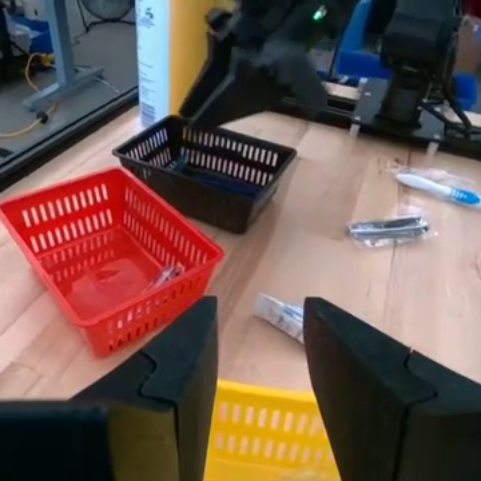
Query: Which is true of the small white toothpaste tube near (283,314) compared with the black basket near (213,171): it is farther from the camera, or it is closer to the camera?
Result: closer
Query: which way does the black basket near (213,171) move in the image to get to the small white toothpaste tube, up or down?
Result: down
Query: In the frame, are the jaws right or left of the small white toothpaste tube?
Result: left
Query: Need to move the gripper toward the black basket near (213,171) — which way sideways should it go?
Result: left
